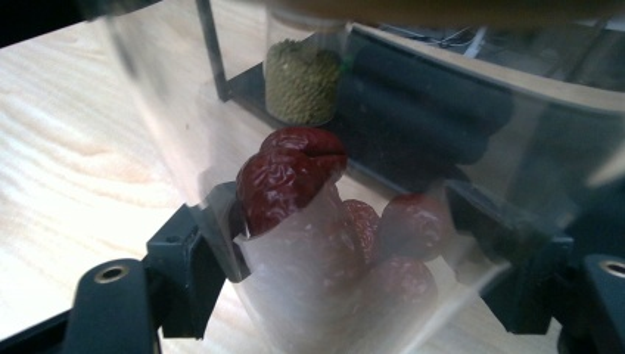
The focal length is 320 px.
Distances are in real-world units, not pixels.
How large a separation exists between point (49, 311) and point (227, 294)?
4.28 inches

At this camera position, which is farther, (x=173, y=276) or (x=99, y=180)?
(x=99, y=180)

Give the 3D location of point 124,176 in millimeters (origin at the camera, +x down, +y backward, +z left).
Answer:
(-1, -280, 164)

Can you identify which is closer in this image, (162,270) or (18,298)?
(162,270)

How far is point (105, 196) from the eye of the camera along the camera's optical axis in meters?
0.263

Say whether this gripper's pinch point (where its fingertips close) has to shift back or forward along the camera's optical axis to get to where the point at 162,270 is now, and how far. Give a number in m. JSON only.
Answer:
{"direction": "back", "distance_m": 0.049}

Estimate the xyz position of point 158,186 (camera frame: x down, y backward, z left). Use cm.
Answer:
(0.8, -27.4, 13.2)

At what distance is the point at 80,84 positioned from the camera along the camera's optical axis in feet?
1.206

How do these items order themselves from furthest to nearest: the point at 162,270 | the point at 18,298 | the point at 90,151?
the point at 90,151 > the point at 18,298 > the point at 162,270

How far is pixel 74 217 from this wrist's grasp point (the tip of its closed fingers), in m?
0.238

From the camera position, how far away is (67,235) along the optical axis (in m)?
0.236

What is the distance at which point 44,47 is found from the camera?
41.7 cm

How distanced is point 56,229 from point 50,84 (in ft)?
0.719

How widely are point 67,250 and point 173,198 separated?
79mm

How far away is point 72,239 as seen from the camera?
23.4 centimetres

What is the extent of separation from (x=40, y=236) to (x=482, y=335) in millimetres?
311

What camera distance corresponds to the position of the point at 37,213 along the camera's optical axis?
24.8 centimetres

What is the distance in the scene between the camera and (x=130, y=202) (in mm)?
260

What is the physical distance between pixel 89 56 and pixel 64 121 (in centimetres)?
13.7

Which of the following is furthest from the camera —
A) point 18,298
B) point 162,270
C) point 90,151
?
point 90,151

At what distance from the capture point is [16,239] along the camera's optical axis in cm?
23.2

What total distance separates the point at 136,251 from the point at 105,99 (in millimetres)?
212

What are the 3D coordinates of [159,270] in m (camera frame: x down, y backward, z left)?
(0.019, -0.064, 0.030)

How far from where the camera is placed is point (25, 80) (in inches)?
14.45

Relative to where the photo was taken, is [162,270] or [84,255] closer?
[162,270]

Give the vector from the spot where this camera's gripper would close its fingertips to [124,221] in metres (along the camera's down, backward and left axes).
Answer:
(0.028, -0.135, 0.154)
